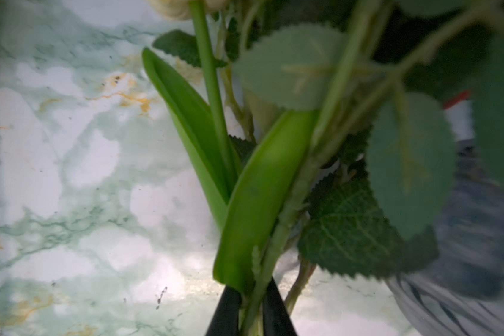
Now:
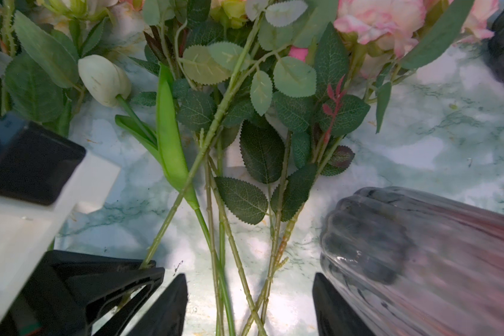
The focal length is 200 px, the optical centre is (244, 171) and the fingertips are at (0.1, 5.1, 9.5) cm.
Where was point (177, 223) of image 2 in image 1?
[150, 235]
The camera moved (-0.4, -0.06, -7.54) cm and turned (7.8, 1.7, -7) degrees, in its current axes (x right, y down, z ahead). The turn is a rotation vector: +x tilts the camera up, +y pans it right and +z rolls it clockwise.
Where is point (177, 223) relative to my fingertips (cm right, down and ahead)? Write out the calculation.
Match in image 1: (150, 235)
Lens distortion: small
Corrected for the turn = (150, 235) rotated by (-7.8, -1.7, 7) degrees = (128, 254)
Shift in x = 128 - 177 = -49 px
Pixels from centre = 128 - 244 = -116 px
Depth = (focal length * move right - pixels from centre * move ahead) / shift = (200 * (-0.4) - (-116) * (-7.54)) / (-49) = (-80 - 874.64) / (-49) = -954.64 / (-49) = 19.5 cm
Right of the camera: about -6.6 cm
Down from the camera: about 4.8 cm
Offset = (right, down, depth) - fingertips = (-6.6, 4.8, 19.5) - (0.1, 5.1, 9.5) = (-6.7, -0.3, 10.0) cm
Would closing now pinch that exact spot? no
